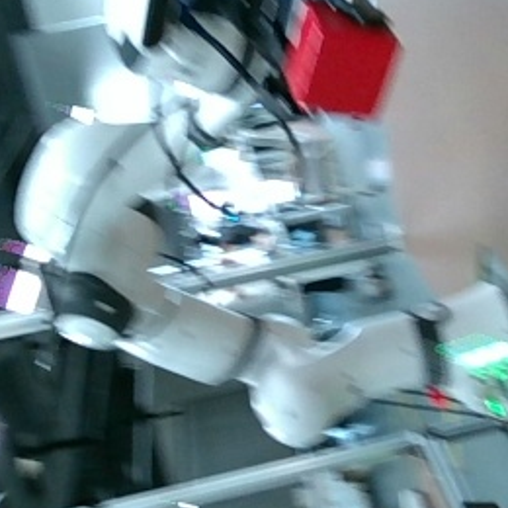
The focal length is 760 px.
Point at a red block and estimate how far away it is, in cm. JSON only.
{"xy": [338, 63], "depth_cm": 42.1}
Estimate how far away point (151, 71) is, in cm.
48.7
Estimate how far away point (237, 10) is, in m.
0.453
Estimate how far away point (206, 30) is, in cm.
46.1
